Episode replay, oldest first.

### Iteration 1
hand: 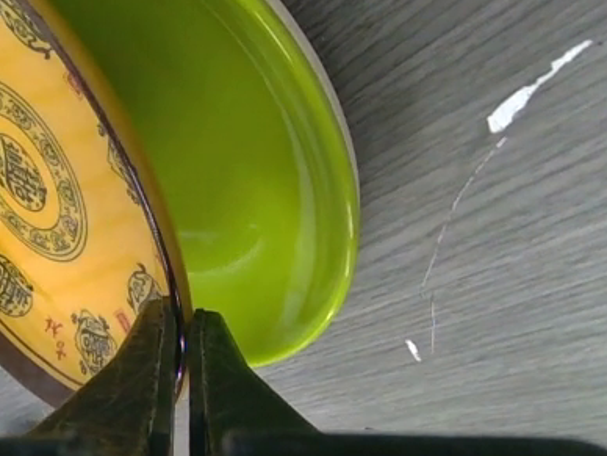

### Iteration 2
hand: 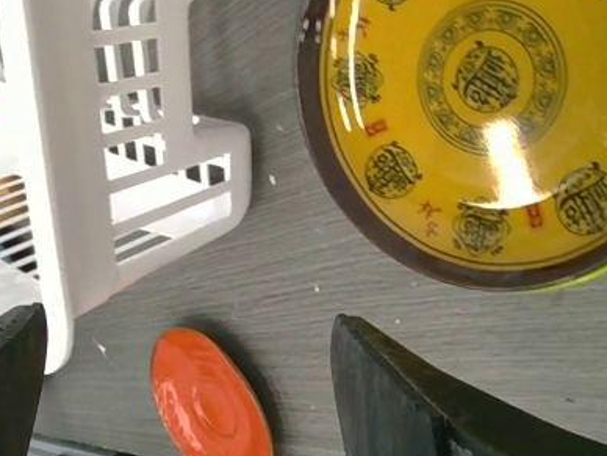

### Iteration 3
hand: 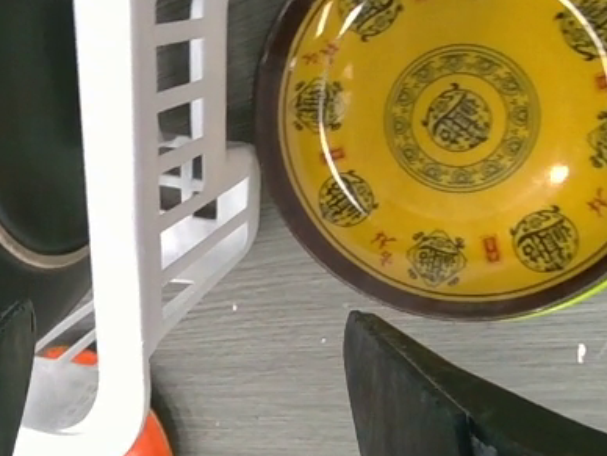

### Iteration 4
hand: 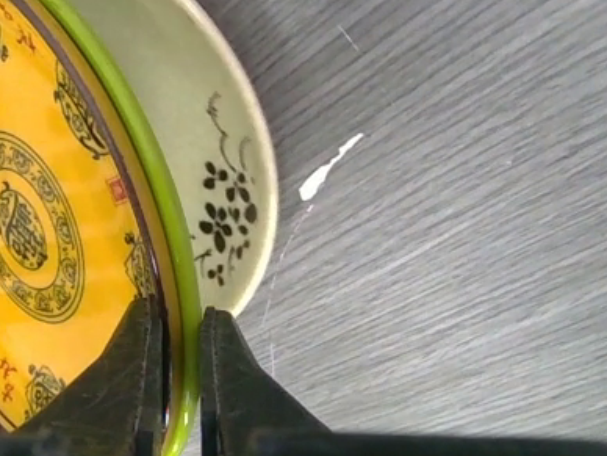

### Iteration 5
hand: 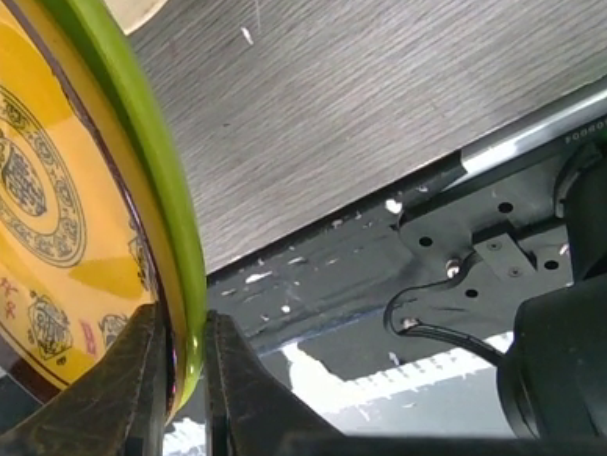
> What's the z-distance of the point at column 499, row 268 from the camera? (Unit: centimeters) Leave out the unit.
34.1
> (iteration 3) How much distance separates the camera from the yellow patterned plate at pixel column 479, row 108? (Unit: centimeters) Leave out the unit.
25.9
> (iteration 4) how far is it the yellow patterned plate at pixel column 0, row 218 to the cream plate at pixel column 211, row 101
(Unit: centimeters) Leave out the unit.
7.4
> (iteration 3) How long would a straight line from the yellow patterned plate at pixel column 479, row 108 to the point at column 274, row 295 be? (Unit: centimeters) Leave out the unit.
13.5
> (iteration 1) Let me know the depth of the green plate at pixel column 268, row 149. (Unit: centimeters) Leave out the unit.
16.4
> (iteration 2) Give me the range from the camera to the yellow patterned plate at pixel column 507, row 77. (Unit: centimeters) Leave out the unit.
24.9
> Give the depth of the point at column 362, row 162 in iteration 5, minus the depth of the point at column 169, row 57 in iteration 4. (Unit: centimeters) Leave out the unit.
14.4
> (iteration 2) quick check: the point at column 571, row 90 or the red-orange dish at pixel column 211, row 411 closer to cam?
point at column 571, row 90
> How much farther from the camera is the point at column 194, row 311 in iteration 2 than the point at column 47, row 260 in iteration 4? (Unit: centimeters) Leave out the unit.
25.7
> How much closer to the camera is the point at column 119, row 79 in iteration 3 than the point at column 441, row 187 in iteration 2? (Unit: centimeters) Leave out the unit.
11.8
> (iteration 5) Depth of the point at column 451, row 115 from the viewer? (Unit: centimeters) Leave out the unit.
30.0
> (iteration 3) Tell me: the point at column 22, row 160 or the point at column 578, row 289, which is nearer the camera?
point at column 22, row 160
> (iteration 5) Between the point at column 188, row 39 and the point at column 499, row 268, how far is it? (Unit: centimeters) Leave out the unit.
18.2
